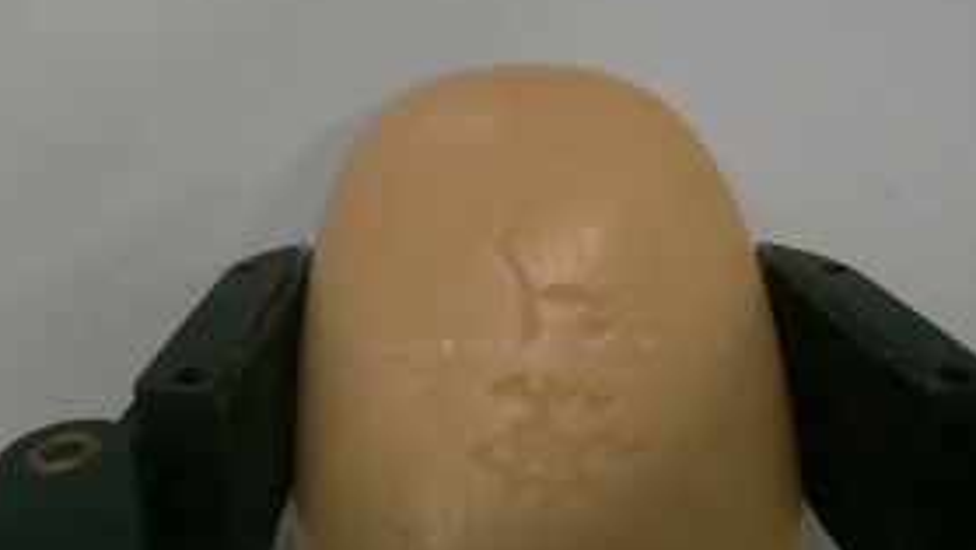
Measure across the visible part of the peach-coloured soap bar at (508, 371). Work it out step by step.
Real size ≈ 5.0 cm
Edges: (302, 371), (781, 371)
Apparent size = 781 - 302 = 479 px
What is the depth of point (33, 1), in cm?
13.4
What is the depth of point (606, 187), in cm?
7.9
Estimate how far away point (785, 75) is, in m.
0.126
